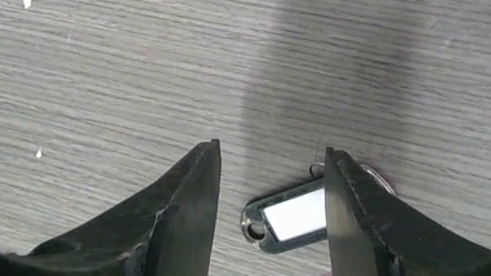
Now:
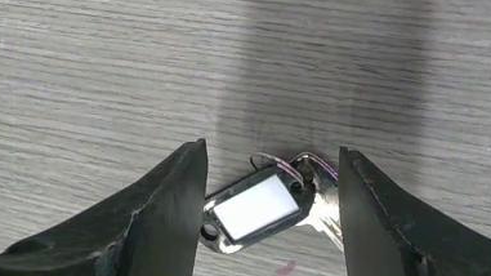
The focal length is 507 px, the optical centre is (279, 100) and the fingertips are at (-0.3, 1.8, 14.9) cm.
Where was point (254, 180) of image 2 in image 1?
[310, 187]
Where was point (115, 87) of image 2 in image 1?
[178, 88]
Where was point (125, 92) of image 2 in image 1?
[187, 94]
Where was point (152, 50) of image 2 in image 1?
[219, 56]
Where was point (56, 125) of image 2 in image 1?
[115, 121]
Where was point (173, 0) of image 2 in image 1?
[245, 10]
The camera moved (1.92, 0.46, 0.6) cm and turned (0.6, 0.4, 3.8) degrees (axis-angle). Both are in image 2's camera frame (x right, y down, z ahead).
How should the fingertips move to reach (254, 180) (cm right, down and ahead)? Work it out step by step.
Match in image 1: (310, 187)
Lens distortion: small
Without the rotation = (310, 187) rotated by (-0.6, -0.4, -3.8) degrees = (312, 190)
Parallax in x = 312 - 254 = 58 px
Pixels from centre = 312 - 279 = 33 px
Depth = (focal length * move right - pixels from centre * move ahead) / parallax = (507 * 1.92 - 33 * 0.6) / 58 = (973.44 - 19.8) / 58 = 953.64 / 58 = 16.4 cm
Right of the camera = (x - centre x) * depth / focal length = (254 - 279) * 16.4 / 507 = -0.8 cm
Down from the camera = (y - centre y) * depth / focal length = (180 - 100) * 16.4 / 507 = 2.6 cm
From the fingertips = (right, down, depth) - fingertips = (-0.8, 2.6, 16.4) - (-0.3, 1.8, 14.9) = (-0.5, 0.8, 1.5) cm
Between the fingers? maybe
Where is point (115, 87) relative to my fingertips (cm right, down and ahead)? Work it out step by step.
Match in image 1: (178, 88)
Lens distortion: small
Without the rotation = (178, 88) rotated by (-0.6, -0.4, -3.8) degrees = (174, 100)
Parallax in x = 174 - 115 = 59 px
Pixels from centre = 174 - 279 = -105 px
Depth = (focal length * move right - pixels from centre * move ahead) / parallax = (507 * 1.92 - (-105) * 0.6) / 59 = (973.44 - (-63)) / 59 = 1036.44 / 59 = 17.6 cm
Right of the camera = (x - centre x) * depth / focal length = (115 - 279) * 17.6 / 507 = -5.7 cm
Down from the camera = (y - centre y) * depth / focal length = (87 - 100) * 17.6 / 507 = -0.5 cm
From the fingertips = (right, down, depth) - fingertips = (-5.7, -0.5, 17.6) - (-0.3, 1.8, 14.9) = (-5.4, -2.3, 2.7) cm
Between the fingers? no
